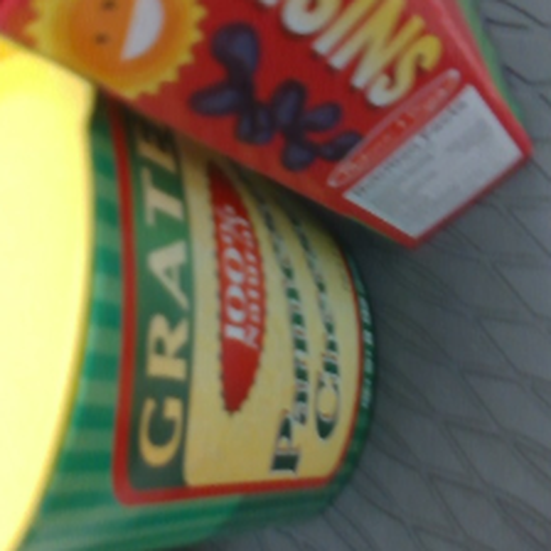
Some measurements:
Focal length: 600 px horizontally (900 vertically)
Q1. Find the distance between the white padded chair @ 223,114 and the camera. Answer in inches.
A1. No white padded chair in view.

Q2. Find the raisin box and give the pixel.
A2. 355,87

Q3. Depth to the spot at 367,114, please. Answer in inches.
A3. 4.2

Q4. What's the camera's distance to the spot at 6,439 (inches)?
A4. 3.6

